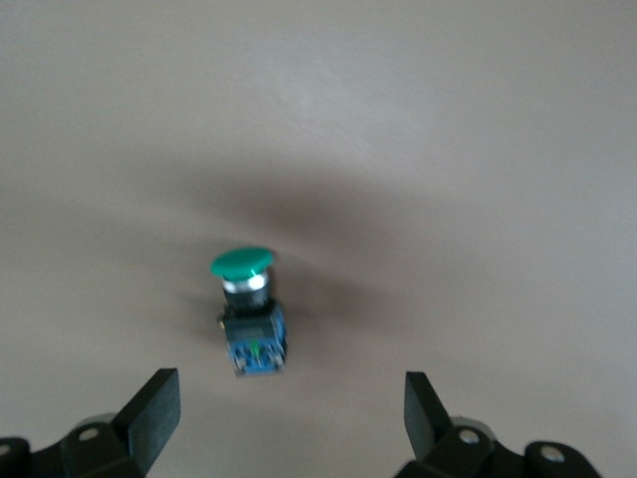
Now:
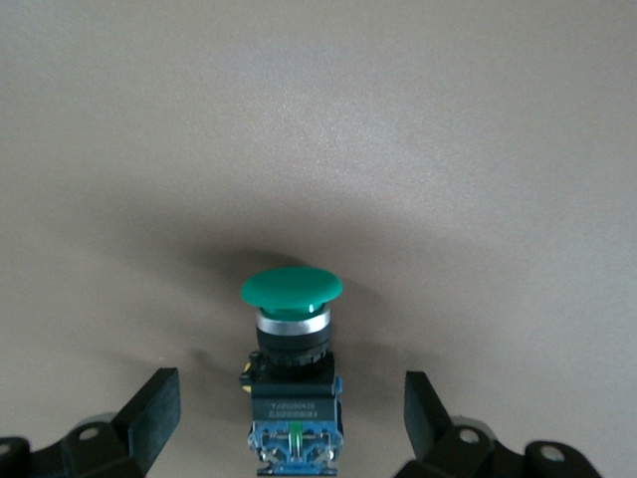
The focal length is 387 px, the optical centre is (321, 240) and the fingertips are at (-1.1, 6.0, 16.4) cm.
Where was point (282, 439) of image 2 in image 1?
[247, 351]
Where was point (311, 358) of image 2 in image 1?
[257, 305]
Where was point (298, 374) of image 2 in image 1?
[251, 313]
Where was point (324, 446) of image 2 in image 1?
[273, 353]
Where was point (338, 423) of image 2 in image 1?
[282, 339]
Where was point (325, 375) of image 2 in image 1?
[268, 313]
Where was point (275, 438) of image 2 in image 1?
[242, 351]
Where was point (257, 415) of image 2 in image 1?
[229, 338]
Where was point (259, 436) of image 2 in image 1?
[233, 351]
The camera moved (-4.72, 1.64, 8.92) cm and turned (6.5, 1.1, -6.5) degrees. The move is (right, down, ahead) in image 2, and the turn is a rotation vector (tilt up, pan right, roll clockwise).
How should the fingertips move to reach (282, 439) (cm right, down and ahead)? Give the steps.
In image 1: (247, 351)
Lens distortion: small
With the camera's turn undone = (247, 351) rotated by (-6.5, -1.1, 6.5) degrees = (221, 391)
Disparity in x = 221 - 282 = -61 px
Pixels from centre = 221 - 321 = -100 px
Depth = (focal length × move right - pixels from centre × move ahead) / disparity = (387 × (-4.72) - (-100) × 8.92) / (-61) = (-1826.64 - (-892)) / (-61) = -934.64 / (-61) = 15.3 cm
Right of the camera = (x - centre x) × depth / focal length = (282 - 321) × 15.3 / 387 = -1.5 cm
Down from the camera = (y - centre y) × depth / focal length = (439 - 240) × 15.3 / 387 = 7.9 cm
From the fingertips = (right, down, depth) - fingertips = (-1.5, 7.9, 15.3) - (-1.1, 6.0, 16.4) = (-0.4, 1.9, -1.1) cm
Between the fingers? no
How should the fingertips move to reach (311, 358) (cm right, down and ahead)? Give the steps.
In image 1: (257, 305)
Lens distortion: small
With the camera's turn undone = (257, 305) rotated by (-6.5, -1.1, 6.5) degrees = (238, 343)
Disparity in x = 238 - 311 = -73 px
Pixels from centre = 238 - 321 = -83 px
Depth = (focal length × move right - pixels from centre × move ahead) / disparity = (387 × (-4.72) - (-83) × 8.92) / (-73) = (-1826.64 - (-740.36)) / (-73) = -1086.28 / (-73) = 14.9 cm
Right of the camera = (x - centre x) × depth / focal length = (311 - 321) × 14.9 / 387 = -0.4 cm
Down from the camera = (y - centre y) × depth / focal length = (358 - 240) × 14.9 / 387 = 4.5 cm
From the fingertips = (right, down, depth) - fingertips = (-0.4, 4.5, 14.9) - (-1.1, 6.0, 16.4) = (0.7, -1.5, -1.5) cm
Between the fingers? maybe
